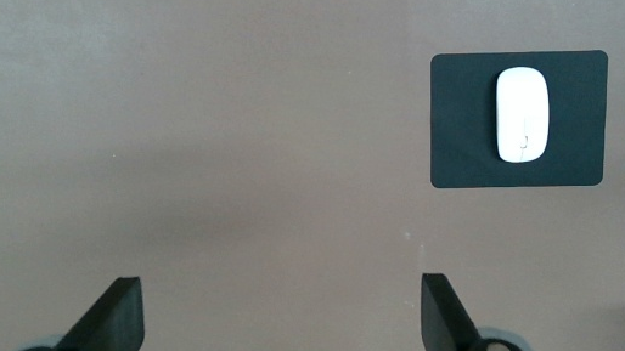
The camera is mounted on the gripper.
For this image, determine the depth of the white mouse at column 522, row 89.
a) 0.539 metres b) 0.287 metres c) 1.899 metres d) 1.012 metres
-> a)
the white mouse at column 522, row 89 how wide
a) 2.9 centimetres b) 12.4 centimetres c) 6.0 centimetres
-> c)
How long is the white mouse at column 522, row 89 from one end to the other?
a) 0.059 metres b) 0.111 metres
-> b)
